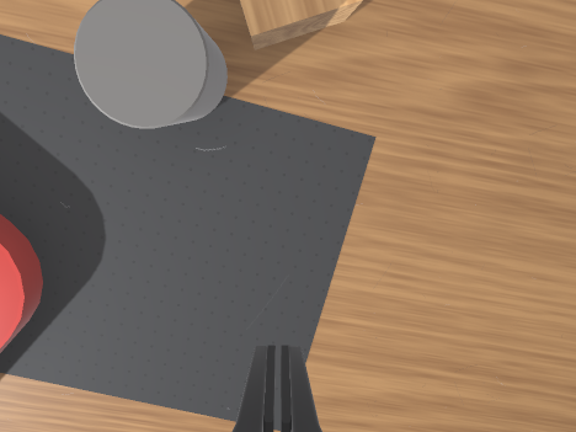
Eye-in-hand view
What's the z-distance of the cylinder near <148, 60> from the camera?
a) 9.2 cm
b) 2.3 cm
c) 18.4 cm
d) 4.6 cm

c)

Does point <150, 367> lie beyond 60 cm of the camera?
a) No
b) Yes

a)

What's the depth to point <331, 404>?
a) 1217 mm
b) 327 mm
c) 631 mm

b)

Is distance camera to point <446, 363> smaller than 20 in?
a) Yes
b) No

a)

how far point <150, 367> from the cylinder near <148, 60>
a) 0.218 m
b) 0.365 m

a)

